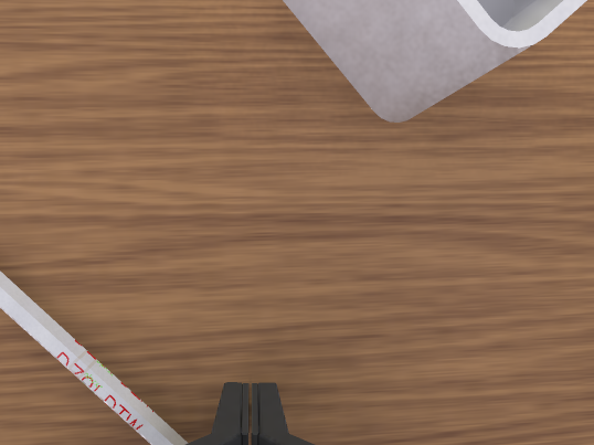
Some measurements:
Input: How far forward, along the gripper's axis, is the spot at pixel x=179, y=93 from the tips of the jaws? Roughly is fine. Use a full sentence.
Output: Counting only the direction the gripper points, the spot at pixel x=179, y=93 is ahead of the jaw tips by 3 centimetres.
Input: The spot at pixel x=160, y=137 — how far ahead of the fingertips along the approach axis? Roughly is fine. Use a full sentence.
Output: The forward offset of the spot at pixel x=160, y=137 from the gripper's fingertips along the gripper's pointing direction is 2 centimetres.
Input: How far do the fingertips need to slide left or right to match up with the spot at pixel x=179, y=93? Roughly is fine. Use a full sentence.
Output: The TCP must translate sideways to align with the spot at pixel x=179, y=93, by 2 centimetres to the left.
Input: What side-to-side motion aligns the claw with the spot at pixel x=160, y=137? Roughly is fine. Use a full sentence.
Output: With respect to the gripper tips, the lateral displacement of the spot at pixel x=160, y=137 is 3 centimetres to the left.
Input: How far apart sideways are the gripper tips and the pencil @ x=71, y=353, and in what direction? Roughly is fine. Use a full sentence.
Output: Relative to the jaws, the side-to-side position of the pencil @ x=71, y=353 is 5 centimetres to the left.
